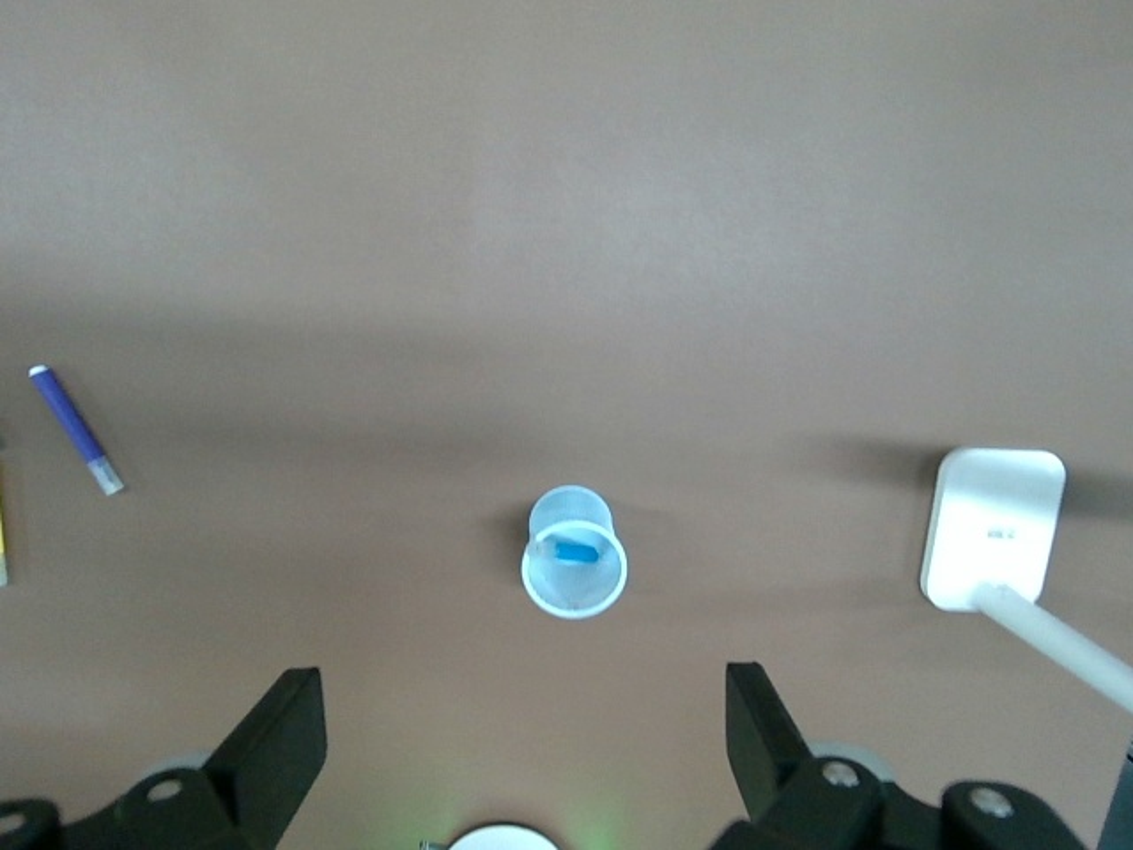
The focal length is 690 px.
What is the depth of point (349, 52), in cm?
57.8
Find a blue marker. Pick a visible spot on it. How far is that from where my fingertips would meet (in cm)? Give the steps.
Where the fingertips would meet: at (525, 677), depth ≈ 16.4 cm
Blue marker: at (41, 376), depth ≈ 62.7 cm
Forward = object depth - fingertip depth = 62.7 - 16.4 = 46.3 cm
Right of the fingertips ≈ -47.8 cm
Down from the fingertips ≈ -10.7 cm
Total distance = √(forward² + right² + down²) = √(46.3² + (-47.8)² + (-10.7)²) = 67.4 cm
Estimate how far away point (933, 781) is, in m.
0.760
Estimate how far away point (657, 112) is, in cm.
59.5
